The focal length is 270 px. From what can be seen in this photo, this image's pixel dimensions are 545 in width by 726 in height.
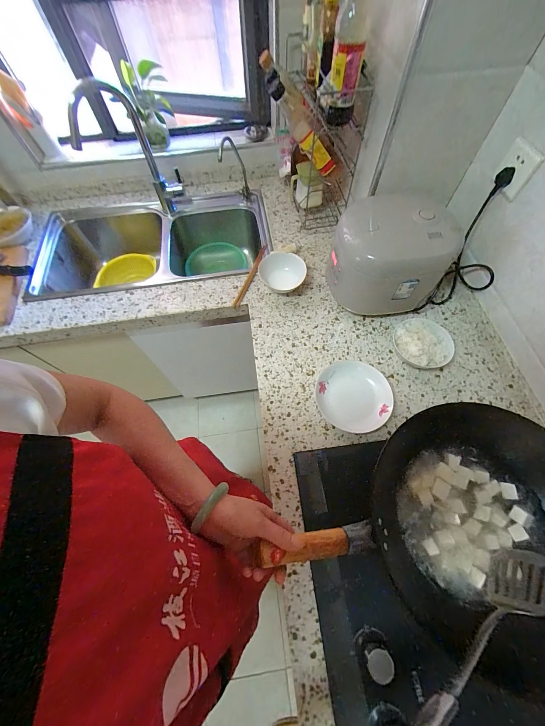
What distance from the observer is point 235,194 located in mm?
959

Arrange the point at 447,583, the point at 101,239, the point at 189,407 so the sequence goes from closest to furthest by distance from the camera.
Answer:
1. the point at 447,583
2. the point at 101,239
3. the point at 189,407

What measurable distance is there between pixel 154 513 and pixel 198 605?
0.103 metres

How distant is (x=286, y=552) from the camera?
13.31 inches

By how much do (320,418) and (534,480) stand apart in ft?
1.225

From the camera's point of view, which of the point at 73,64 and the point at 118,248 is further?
the point at 118,248

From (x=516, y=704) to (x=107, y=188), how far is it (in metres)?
1.596

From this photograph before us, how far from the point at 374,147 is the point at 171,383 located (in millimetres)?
1075

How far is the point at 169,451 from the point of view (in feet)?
1.211

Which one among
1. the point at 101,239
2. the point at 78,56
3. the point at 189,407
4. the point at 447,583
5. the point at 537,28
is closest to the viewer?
the point at 447,583

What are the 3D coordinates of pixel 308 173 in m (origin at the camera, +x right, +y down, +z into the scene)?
(0.102, -0.532, 0.769)

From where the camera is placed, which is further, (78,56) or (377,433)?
(78,56)

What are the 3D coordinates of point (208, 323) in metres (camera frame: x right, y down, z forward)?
(-0.192, -0.120, 0.824)

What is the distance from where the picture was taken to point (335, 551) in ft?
1.190

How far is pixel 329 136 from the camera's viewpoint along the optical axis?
0.683 metres

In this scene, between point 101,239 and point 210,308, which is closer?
point 210,308

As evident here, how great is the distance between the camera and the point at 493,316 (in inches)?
26.54

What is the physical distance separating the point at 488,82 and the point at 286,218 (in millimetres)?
539

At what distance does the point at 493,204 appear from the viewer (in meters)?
0.629

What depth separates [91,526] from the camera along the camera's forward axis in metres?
0.207

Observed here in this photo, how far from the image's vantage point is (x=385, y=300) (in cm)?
67.1

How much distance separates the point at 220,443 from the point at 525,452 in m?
1.149

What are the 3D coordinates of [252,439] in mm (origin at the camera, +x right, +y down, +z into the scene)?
(-99, 379, 1354)
